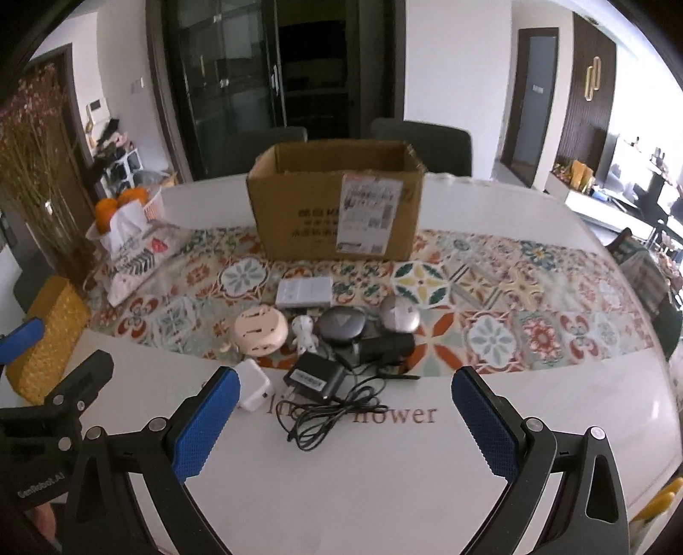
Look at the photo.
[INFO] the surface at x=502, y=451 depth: 6 centimetres.
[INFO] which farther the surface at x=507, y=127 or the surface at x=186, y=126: The surface at x=507, y=127.
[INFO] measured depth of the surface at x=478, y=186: 62 centimetres.
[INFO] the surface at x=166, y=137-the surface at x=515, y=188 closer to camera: The surface at x=515, y=188.
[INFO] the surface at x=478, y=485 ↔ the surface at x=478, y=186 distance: 69 centimetres.
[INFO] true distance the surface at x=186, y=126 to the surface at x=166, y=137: 16 centimetres.
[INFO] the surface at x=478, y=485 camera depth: 19 centimetres.
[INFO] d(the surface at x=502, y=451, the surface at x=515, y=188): 83 centimetres.
